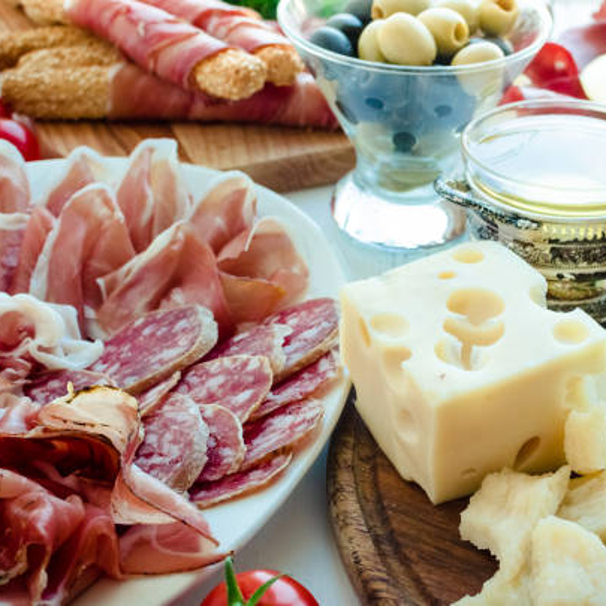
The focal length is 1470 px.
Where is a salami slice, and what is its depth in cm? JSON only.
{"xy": [157, 346], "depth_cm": 57.3}
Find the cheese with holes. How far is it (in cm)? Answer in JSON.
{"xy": [466, 365], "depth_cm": 53.7}
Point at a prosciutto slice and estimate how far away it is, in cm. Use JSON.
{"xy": [83, 252], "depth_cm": 60.2}
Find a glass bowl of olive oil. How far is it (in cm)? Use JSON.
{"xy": [572, 192], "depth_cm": 57.8}
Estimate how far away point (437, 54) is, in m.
0.668
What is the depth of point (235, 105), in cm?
76.5
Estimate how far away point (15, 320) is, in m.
0.563
